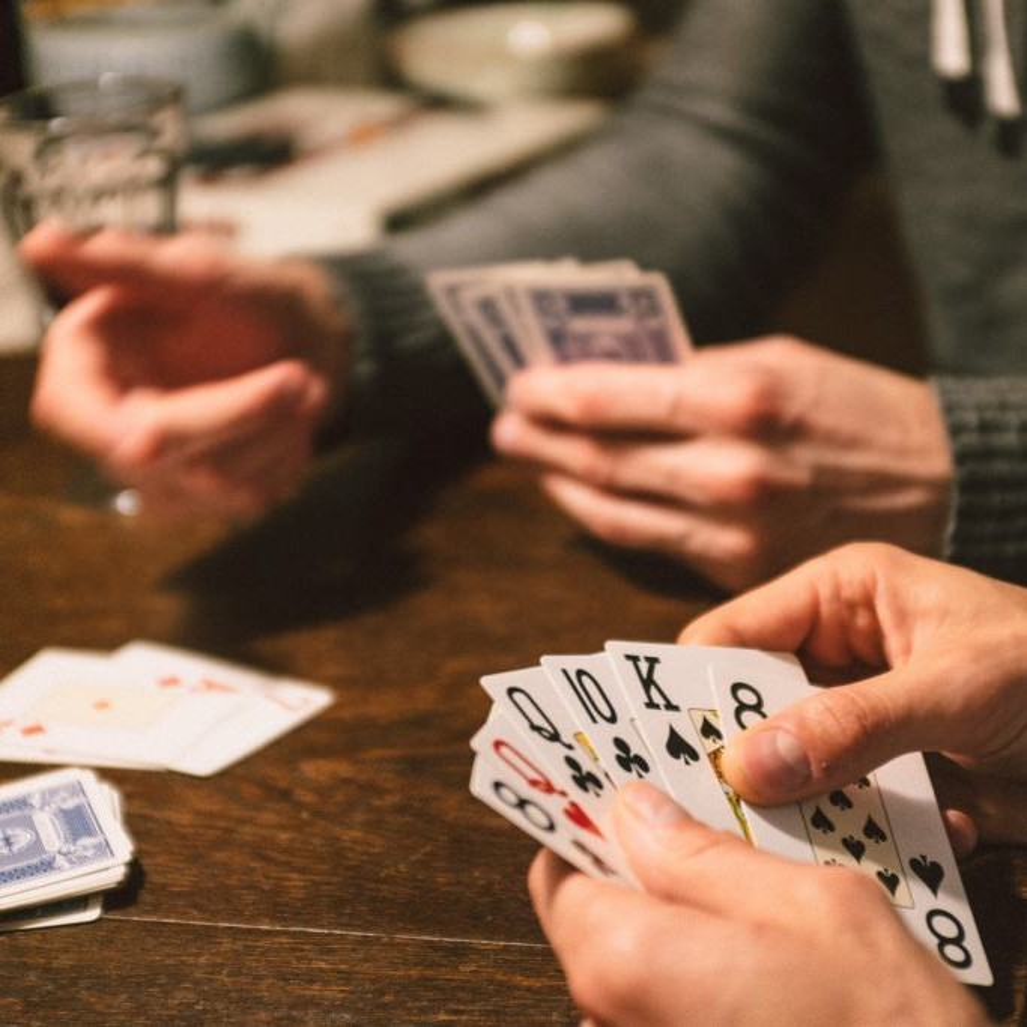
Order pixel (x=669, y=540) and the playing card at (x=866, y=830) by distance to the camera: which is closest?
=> The playing card at (x=866, y=830)
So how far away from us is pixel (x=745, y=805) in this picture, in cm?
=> 49.1 centimetres
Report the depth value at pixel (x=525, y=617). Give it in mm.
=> 634 millimetres
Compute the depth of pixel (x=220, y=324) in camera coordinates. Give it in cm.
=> 72.4 centimetres
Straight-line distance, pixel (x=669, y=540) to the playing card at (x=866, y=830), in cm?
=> 17.2 centimetres
